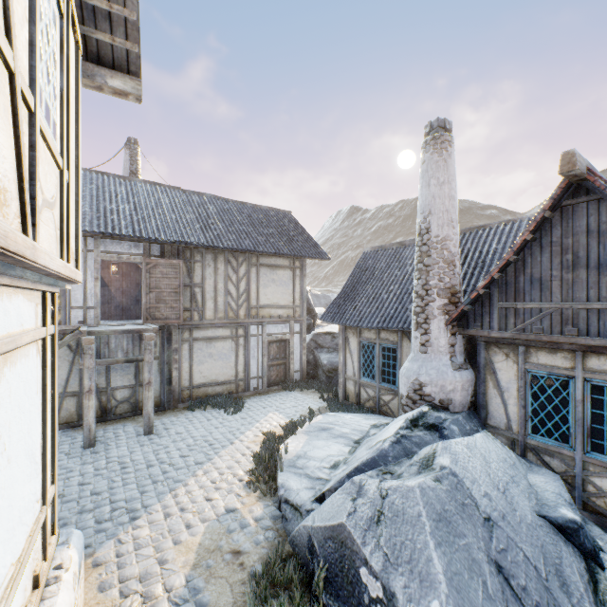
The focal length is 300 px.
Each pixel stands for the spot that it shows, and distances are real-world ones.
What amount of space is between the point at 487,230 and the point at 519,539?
25.5 feet

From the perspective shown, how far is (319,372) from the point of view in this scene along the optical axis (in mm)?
14508

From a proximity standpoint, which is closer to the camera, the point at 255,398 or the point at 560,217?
the point at 560,217

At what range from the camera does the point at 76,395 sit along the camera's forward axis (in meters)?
9.20

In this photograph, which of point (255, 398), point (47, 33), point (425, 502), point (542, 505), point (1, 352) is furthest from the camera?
point (255, 398)

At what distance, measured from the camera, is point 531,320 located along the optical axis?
5.75 metres

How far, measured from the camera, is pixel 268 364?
1302 centimetres

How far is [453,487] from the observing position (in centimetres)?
391

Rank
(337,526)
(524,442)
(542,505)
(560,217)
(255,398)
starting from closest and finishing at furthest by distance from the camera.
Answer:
(337,526) → (542,505) → (560,217) → (524,442) → (255,398)

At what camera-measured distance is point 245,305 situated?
12.4m

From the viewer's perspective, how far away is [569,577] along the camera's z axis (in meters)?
3.48

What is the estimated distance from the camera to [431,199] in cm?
708

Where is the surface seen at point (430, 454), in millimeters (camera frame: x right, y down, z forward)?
(1938, 2315, 4645)

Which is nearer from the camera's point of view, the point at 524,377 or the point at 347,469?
the point at 347,469

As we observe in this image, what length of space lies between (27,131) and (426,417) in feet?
21.9

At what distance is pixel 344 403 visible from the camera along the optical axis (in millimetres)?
11117

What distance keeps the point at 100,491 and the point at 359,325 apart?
761 cm

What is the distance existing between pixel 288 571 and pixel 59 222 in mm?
5004

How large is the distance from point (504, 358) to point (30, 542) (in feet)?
24.7

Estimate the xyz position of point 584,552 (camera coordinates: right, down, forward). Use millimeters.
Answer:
(3746, 3316, 4043)

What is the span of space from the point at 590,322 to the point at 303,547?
5800 millimetres

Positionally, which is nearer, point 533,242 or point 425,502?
point 425,502

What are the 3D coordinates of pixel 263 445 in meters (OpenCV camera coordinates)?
(-1.04, 3.66, 7.84)
